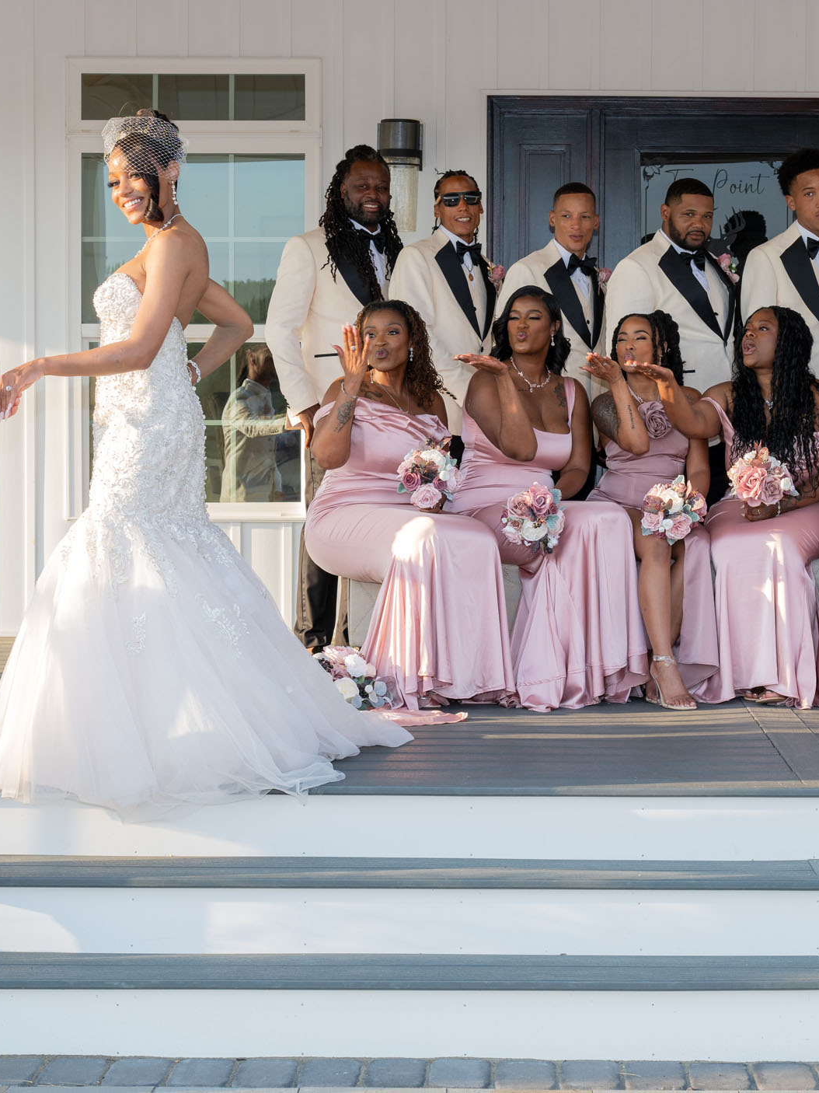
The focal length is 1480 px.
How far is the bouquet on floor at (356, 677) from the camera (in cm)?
477.0
